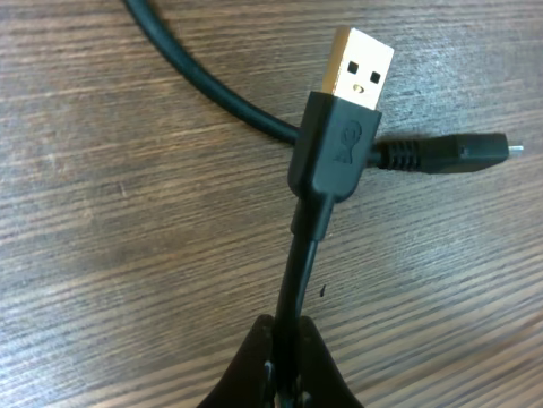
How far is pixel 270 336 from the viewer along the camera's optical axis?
79mm

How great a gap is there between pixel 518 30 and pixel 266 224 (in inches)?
4.98

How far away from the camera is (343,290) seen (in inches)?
5.49

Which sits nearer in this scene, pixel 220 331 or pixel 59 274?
pixel 59 274

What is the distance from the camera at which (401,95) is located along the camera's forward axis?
0.419 feet

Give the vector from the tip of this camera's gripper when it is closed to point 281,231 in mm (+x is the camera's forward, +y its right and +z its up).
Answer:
(29, 0, 25)

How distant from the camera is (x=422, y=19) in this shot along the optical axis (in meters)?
0.12

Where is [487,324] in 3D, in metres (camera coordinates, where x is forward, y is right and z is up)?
(0.177, 0.107, -0.060)

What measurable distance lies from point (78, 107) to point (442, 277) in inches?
5.91

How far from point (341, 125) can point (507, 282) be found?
0.15 meters

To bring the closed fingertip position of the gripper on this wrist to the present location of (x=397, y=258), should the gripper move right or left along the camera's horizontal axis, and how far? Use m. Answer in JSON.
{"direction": "right", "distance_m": 0.048}

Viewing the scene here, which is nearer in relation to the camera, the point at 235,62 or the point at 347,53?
the point at 347,53

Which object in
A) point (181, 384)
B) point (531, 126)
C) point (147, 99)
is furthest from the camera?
point (531, 126)

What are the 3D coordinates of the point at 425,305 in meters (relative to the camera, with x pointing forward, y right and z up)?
(0.157, 0.068, -0.044)

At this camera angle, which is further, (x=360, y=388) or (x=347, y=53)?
(x=360, y=388)

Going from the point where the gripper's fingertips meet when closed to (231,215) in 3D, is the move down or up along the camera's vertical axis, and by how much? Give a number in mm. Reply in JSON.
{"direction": "up", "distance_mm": 30}

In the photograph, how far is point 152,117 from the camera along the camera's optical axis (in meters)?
0.10

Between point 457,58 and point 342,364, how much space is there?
5.00 inches

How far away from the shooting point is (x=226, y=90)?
10.5cm

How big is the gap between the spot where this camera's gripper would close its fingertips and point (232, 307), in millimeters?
33

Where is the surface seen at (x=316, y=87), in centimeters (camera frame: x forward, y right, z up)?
(11.6, 1.4, 3.7)

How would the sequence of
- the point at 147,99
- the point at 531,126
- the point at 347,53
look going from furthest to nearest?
the point at 531,126
the point at 147,99
the point at 347,53

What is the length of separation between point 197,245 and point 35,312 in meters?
0.05

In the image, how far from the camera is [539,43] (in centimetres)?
14.5

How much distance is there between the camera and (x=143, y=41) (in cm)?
9.7

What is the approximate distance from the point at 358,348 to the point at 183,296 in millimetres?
77

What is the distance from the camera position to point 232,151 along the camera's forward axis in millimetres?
112
